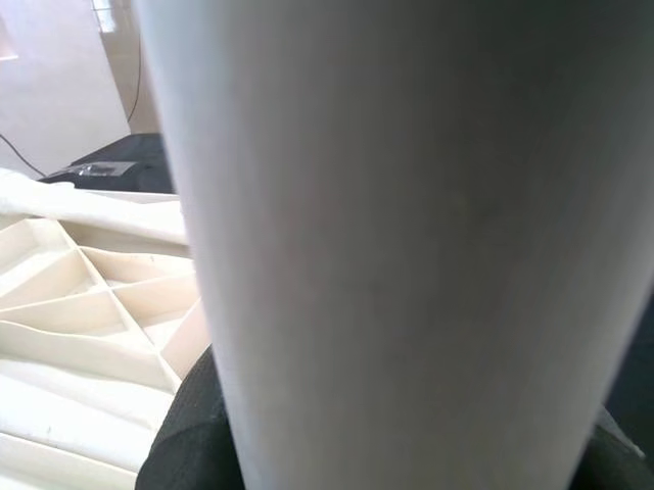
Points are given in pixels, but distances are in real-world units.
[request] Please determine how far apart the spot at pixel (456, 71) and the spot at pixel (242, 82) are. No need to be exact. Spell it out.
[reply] two centimetres
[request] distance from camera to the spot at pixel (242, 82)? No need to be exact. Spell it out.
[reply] four centimetres
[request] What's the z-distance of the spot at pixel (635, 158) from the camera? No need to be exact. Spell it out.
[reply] four centimetres
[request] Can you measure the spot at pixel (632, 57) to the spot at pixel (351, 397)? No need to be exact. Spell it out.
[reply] five centimetres
